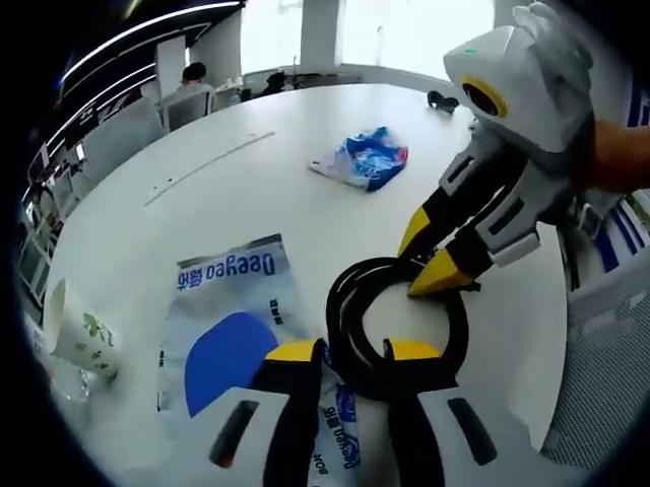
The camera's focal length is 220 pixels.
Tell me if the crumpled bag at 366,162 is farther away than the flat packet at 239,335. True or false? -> true
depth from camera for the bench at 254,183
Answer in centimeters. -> 25 centimeters
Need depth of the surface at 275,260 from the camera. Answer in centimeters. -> 15 centimeters
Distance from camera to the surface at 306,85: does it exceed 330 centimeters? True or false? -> false
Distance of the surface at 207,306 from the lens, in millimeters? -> 131 millimeters
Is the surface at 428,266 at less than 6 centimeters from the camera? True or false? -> false
